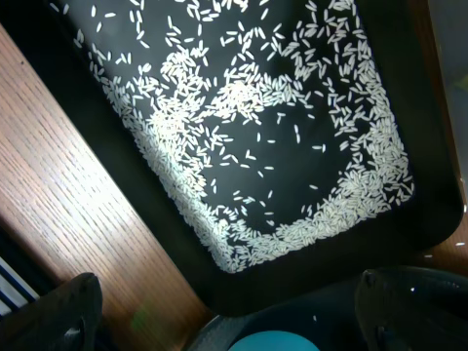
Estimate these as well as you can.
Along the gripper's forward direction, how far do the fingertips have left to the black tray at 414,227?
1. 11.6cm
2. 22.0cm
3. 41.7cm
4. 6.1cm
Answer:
1. 11.6cm
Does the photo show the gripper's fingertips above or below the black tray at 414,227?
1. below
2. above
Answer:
1. below
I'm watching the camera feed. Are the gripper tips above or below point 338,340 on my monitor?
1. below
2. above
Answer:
2. above
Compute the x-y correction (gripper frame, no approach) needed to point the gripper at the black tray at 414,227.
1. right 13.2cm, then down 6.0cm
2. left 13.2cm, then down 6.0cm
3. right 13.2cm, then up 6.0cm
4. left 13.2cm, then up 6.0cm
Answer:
1. right 13.2cm, then down 6.0cm
